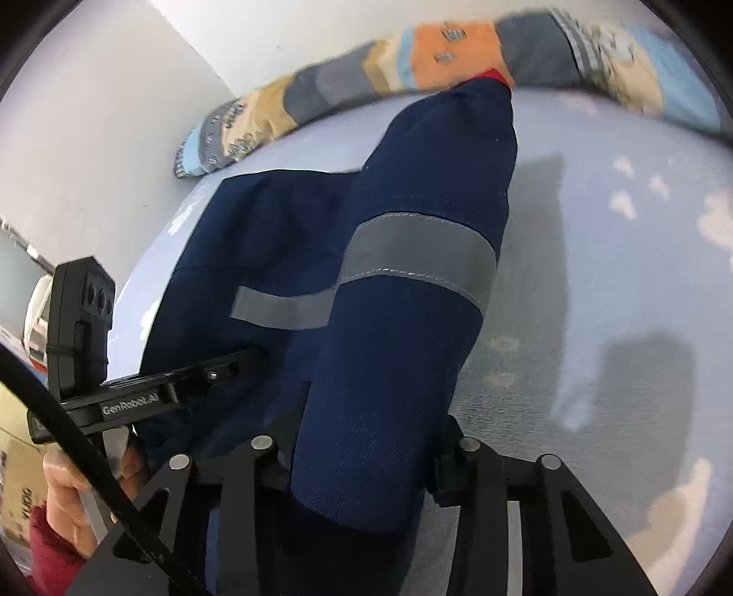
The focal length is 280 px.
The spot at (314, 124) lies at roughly 21 inches from the camera.
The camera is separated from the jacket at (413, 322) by 3 inches.
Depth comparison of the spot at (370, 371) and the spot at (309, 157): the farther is the spot at (309, 157).
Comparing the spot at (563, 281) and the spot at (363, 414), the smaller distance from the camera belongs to the spot at (363, 414).
